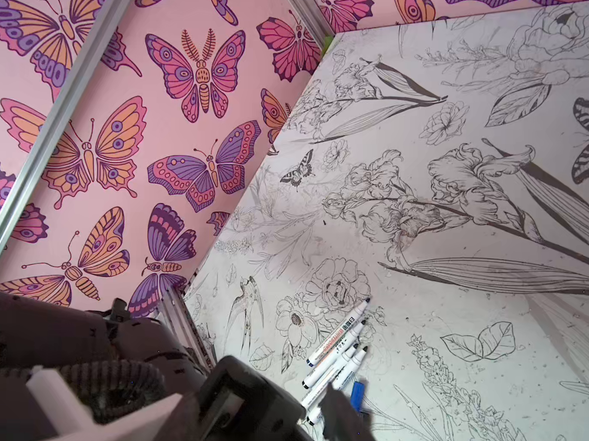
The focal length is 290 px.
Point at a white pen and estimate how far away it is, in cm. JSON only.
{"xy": [317, 354], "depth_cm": 42.0}
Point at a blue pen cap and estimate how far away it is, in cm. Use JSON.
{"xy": [358, 392], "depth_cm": 36.5}
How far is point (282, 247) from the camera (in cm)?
55.8
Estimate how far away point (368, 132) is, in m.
0.504
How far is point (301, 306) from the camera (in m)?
0.481
